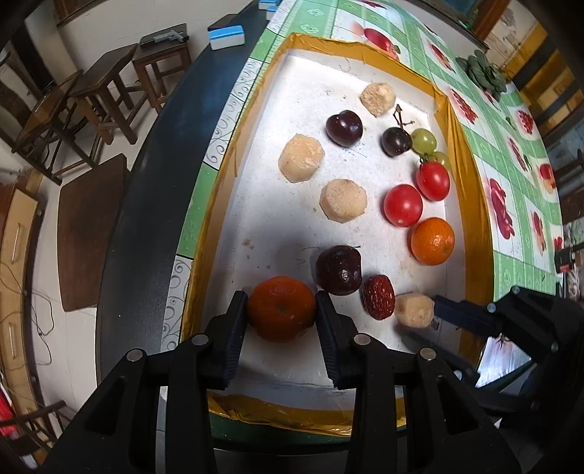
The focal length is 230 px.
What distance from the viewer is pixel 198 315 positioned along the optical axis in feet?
0.34

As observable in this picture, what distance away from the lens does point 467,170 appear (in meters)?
0.15

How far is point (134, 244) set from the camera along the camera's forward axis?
0.13 m

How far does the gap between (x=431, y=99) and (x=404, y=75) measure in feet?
0.15

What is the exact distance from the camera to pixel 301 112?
164 mm

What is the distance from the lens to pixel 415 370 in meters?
0.06

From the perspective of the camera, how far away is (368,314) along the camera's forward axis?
0.446 ft

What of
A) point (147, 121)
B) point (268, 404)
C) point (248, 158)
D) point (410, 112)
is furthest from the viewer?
point (147, 121)

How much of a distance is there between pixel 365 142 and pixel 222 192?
0.434 feet

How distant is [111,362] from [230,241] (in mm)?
128

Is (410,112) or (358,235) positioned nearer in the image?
(358,235)

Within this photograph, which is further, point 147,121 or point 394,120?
point 147,121

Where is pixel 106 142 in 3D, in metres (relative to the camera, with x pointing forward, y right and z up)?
(0.937, -1.032, 0.571)

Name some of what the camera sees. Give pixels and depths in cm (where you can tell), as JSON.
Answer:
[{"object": "white foam tray", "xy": [473, 190]}, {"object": "beige peeled chunk", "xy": [414, 310], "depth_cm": 12.4}, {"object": "dark orange tangerine", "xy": [281, 310], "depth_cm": 10.3}, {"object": "red date", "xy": [379, 297], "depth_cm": 12.4}, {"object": "dark plum", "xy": [338, 270], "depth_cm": 11.9}]

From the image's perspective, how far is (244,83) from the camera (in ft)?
0.50

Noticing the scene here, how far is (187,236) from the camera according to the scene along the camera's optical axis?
0.11 metres

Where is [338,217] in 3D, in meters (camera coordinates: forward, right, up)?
(0.140, 0.036, 0.014)

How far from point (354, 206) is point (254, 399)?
0.13 metres
